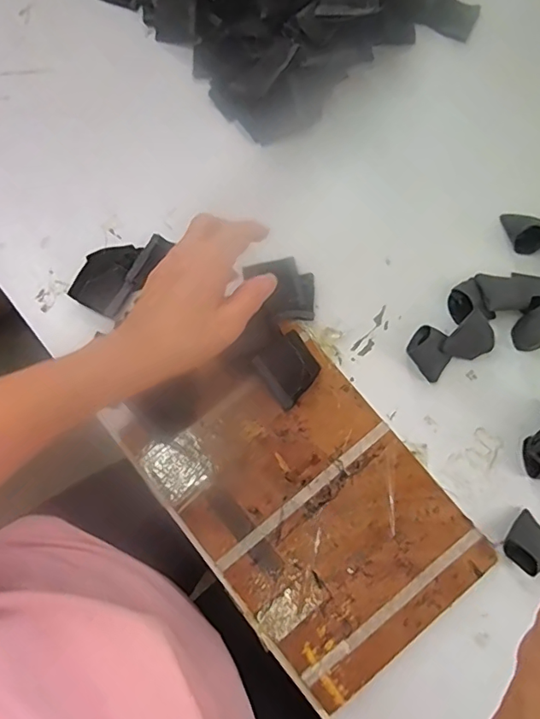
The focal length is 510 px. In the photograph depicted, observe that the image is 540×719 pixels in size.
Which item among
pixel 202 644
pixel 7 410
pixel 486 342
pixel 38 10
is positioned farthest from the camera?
pixel 38 10

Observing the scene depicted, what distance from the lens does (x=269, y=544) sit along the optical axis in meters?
0.406

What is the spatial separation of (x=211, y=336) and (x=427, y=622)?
0.926 ft

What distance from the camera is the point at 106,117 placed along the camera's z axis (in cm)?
50.9

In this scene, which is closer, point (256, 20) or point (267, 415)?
point (267, 415)

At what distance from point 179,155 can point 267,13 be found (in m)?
0.165

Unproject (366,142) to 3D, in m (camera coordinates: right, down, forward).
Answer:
(0.094, -0.211, 0.495)

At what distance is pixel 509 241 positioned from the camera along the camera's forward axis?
46.9cm

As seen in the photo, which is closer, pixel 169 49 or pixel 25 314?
pixel 25 314

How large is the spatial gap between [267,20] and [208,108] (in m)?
0.102

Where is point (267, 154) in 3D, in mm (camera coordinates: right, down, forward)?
(-2, -200, 499)

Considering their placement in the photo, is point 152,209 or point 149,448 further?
point 152,209

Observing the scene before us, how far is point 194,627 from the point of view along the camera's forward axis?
40.1 centimetres

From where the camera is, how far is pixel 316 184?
1.604 feet

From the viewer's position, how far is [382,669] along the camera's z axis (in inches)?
15.41

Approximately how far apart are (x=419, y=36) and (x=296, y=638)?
1.881ft

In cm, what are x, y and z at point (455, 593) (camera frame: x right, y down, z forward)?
(14.5, 18.4, 40.0)

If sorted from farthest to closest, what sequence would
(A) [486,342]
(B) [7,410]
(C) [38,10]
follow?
1. (C) [38,10]
2. (A) [486,342]
3. (B) [7,410]

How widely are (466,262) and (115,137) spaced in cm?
35.7

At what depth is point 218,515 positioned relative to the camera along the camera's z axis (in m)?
0.410

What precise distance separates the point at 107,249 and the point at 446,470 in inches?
14.05

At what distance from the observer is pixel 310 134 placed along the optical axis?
49.8 cm

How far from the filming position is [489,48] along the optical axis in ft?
1.739
